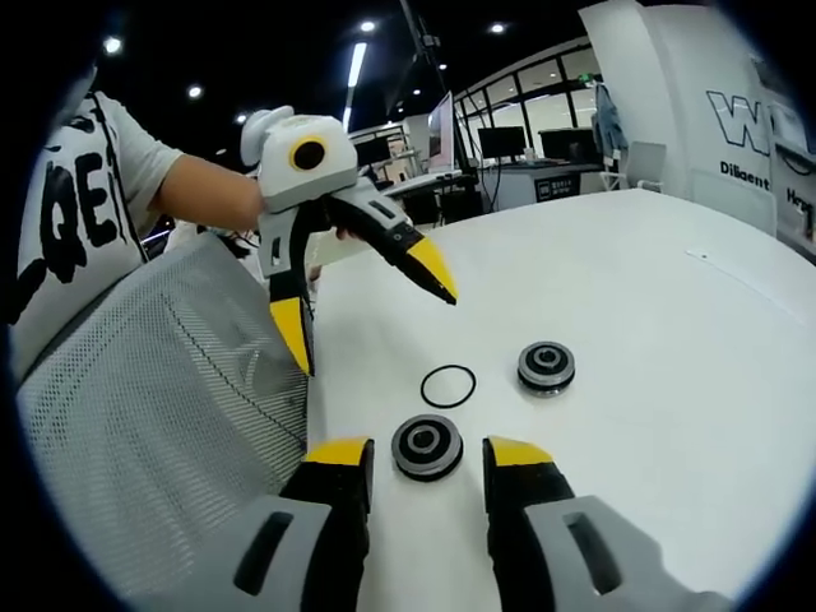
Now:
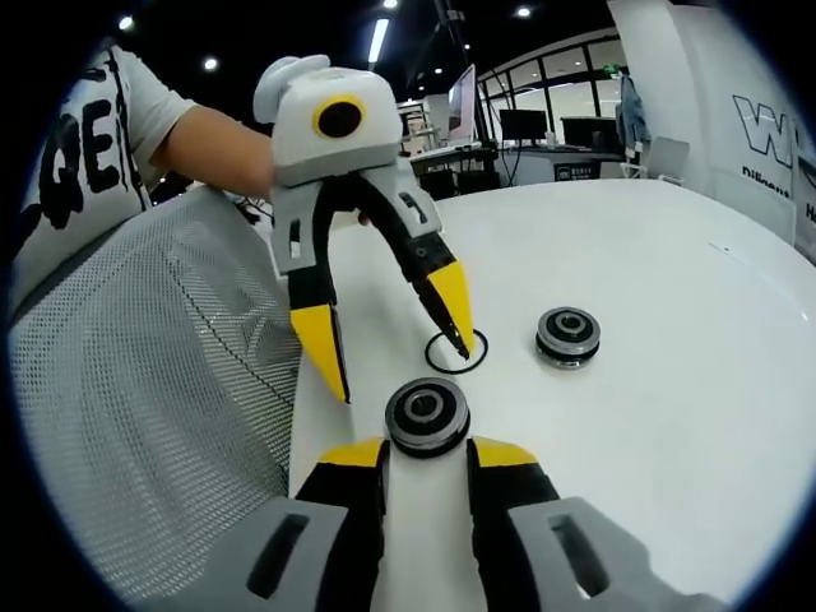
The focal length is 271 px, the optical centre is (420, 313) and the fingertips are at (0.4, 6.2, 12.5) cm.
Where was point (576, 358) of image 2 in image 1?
[555, 387]
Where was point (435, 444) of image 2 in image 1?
[435, 470]
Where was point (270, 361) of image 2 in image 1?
[267, 392]
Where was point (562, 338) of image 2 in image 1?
[540, 372]
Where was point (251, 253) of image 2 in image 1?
[247, 294]
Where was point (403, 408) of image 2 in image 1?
[406, 441]
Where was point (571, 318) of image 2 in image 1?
[548, 352]
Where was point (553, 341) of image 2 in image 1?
[532, 375]
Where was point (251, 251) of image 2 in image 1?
[247, 293]
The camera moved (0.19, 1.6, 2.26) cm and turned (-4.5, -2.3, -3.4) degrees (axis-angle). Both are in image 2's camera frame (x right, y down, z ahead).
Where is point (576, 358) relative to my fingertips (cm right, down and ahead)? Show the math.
In image 1: (555, 387)
Lens distortion: too large to triangulate
Estimated depth ≈ 13.9 cm
Right of the camera ≈ 9.3 cm
Down from the camera ≈ 2.7 cm
From the fingertips = (right, down, depth) - fingertips = (9.3, 2.7, 13.9) - (0.4, 6.2, 12.5) = (8.9, -3.5, 1.4) cm
Is that point where the fingertips would close? no
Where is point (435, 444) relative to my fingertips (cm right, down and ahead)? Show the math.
In image 1: (435, 470)
Lens distortion: too large to triangulate
Estimated depth ≈ 11.4 cm
Right of the camera ≈ 0.7 cm
Down from the camera ≈ 6.0 cm
From the fingertips = (right, down, depth) - fingertips = (0.7, 6.0, 11.4) - (0.4, 6.2, 12.5) = (0.3, -0.2, -1.1) cm
Is that point where the fingertips would close? yes
